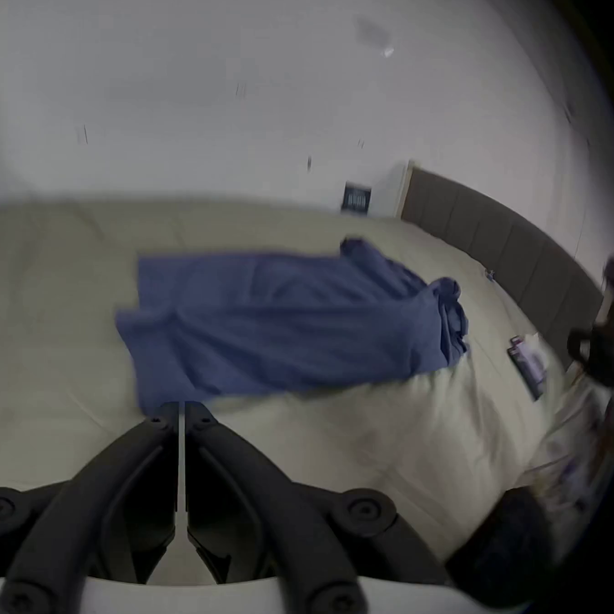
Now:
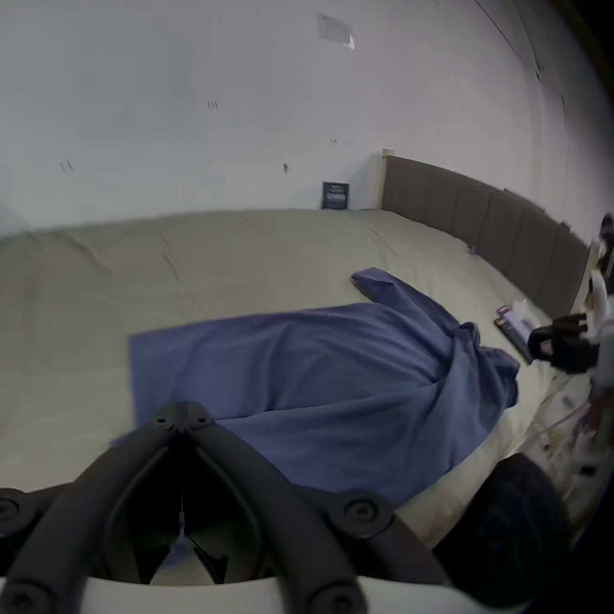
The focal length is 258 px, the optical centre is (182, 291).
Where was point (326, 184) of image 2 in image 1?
[348, 187]
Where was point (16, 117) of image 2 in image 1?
[36, 81]
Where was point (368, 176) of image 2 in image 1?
[392, 184]
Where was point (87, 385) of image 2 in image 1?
[74, 364]
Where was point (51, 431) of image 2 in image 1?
[26, 412]
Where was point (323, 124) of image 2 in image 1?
[351, 125]
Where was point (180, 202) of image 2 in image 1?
[196, 185]
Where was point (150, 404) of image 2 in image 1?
[145, 393]
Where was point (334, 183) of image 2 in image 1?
[356, 187]
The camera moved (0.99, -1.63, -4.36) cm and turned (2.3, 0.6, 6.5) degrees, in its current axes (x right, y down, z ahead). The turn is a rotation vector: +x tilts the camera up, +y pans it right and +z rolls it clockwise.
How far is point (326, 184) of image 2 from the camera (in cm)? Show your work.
Same point in image 1: (348, 187)
Lens distortion: too large to triangulate
Depth by eye ≈ 109.3 cm
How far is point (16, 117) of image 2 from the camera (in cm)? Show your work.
Same point in image 1: (36, 81)
Lens distortion: too large to triangulate
Depth by eye ≈ 80.8 cm
